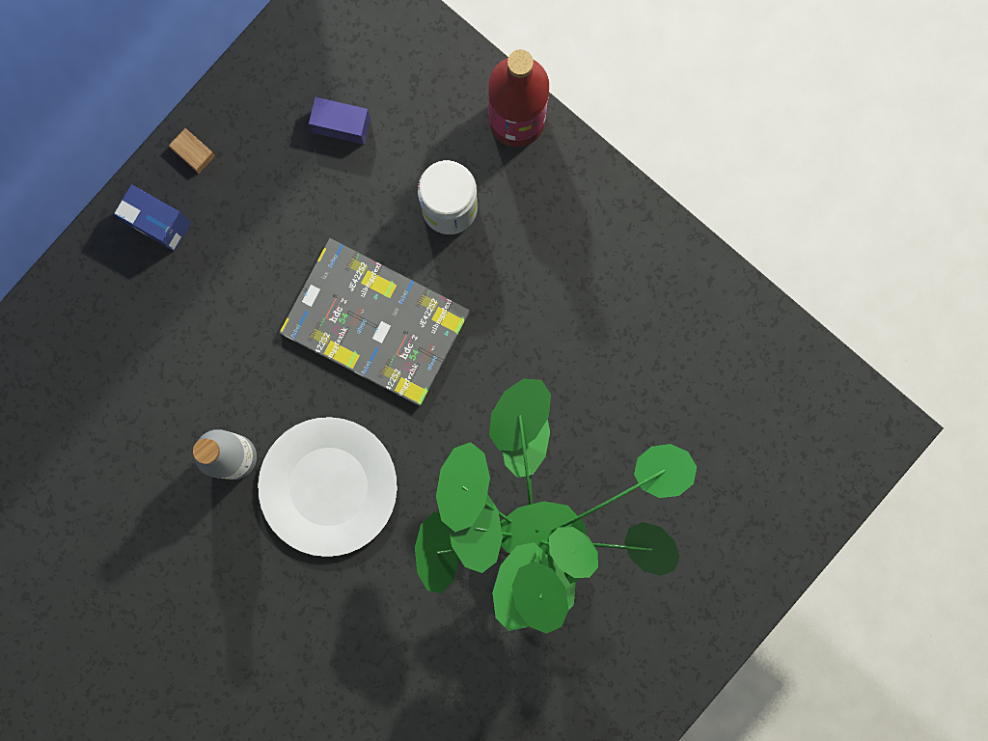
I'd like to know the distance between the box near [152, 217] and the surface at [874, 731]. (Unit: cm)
159
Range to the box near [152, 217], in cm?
225
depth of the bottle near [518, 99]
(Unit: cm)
213
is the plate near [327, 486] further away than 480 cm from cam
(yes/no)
No.
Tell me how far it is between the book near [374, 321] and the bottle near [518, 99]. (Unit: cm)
37
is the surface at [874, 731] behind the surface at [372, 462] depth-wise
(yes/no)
Yes.
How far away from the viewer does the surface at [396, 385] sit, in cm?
230
